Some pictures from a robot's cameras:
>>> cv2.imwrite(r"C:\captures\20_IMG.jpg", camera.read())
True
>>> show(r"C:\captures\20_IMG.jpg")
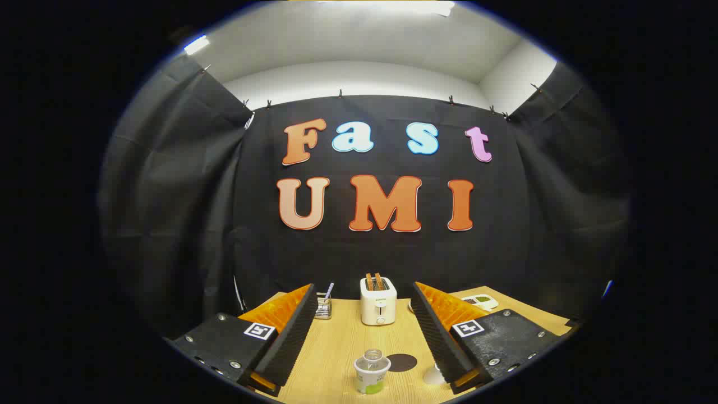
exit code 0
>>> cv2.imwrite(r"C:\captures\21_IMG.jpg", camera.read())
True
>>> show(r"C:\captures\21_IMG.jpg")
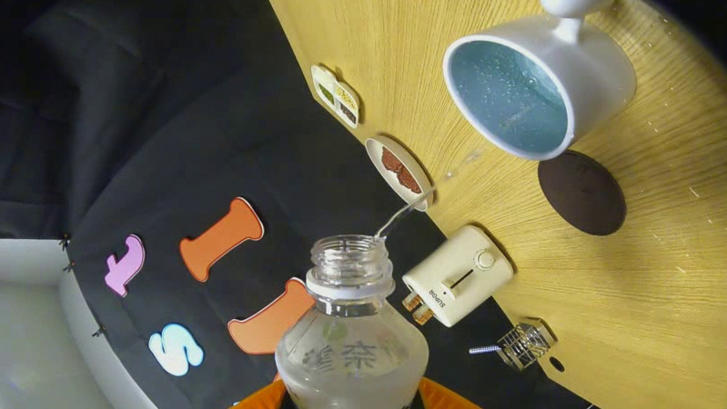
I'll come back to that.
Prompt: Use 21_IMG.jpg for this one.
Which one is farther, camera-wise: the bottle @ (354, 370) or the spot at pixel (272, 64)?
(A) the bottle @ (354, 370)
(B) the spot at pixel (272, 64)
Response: B

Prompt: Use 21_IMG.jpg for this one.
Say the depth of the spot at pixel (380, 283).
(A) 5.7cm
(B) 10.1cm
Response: B

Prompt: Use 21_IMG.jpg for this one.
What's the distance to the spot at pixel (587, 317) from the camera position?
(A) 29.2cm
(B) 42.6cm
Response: A

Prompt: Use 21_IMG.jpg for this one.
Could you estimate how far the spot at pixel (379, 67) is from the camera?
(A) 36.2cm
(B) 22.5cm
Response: A

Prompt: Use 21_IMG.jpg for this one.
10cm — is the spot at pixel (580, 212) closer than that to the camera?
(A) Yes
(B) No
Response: B

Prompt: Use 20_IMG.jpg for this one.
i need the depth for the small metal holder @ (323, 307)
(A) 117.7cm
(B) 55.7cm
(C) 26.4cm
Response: B

